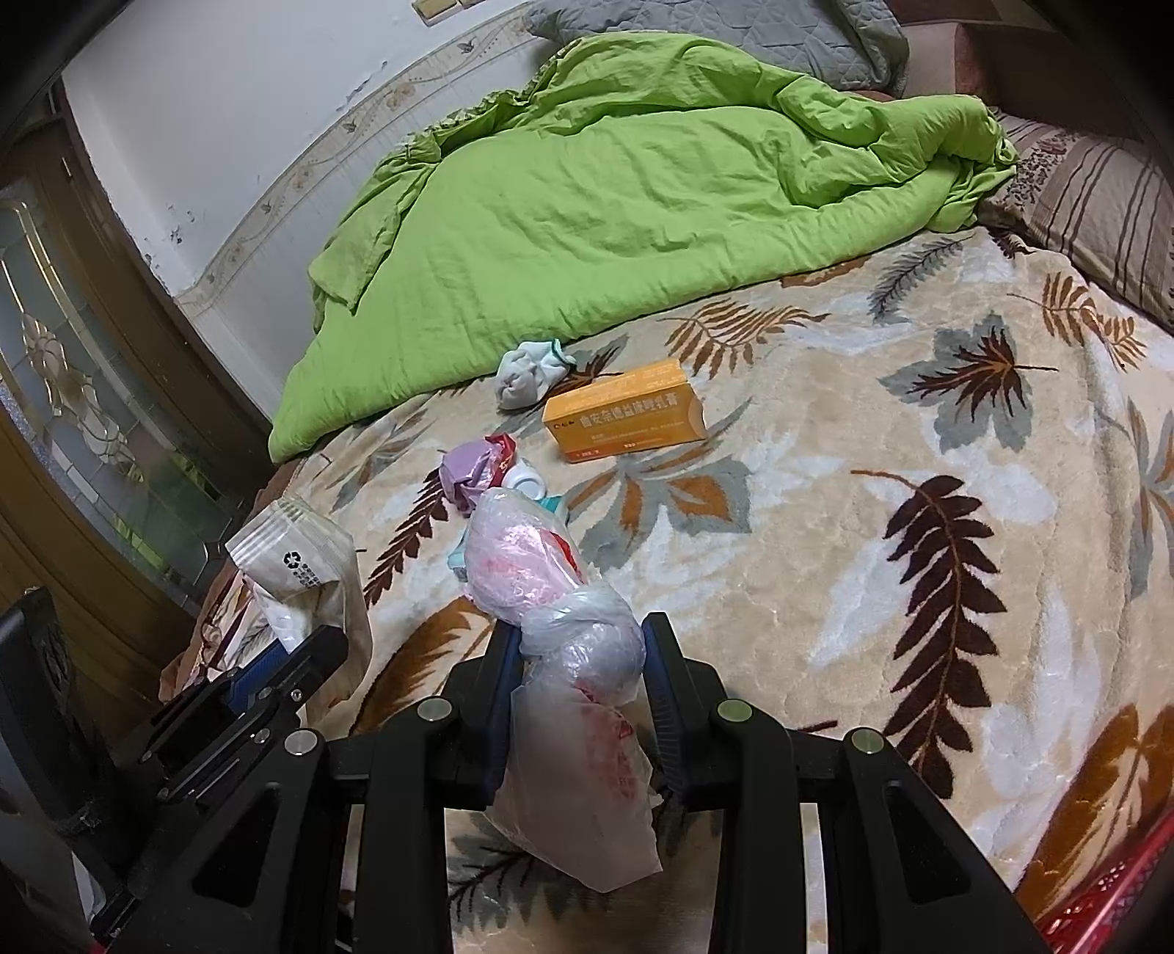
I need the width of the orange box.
Roughly 52 mm.

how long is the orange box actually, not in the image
Around 103 mm long.

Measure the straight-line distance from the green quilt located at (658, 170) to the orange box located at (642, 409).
My estimate is 421 mm.

